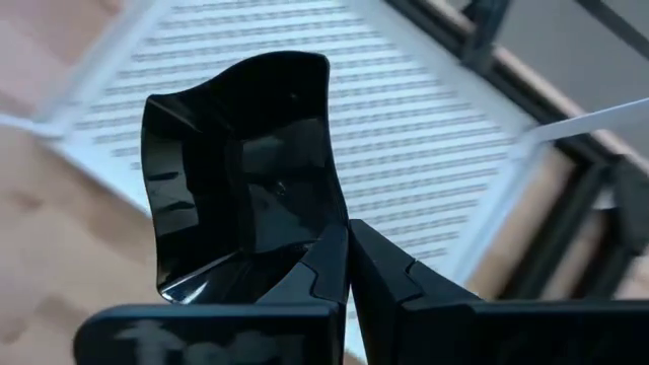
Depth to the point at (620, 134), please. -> 0.274 m from the camera.
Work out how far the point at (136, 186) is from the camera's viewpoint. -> Looks like 0.235 m.
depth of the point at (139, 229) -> Close to 0.236 m.
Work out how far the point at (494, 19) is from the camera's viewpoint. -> 0.244 m, roughly.
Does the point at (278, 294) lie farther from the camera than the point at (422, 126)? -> Nope
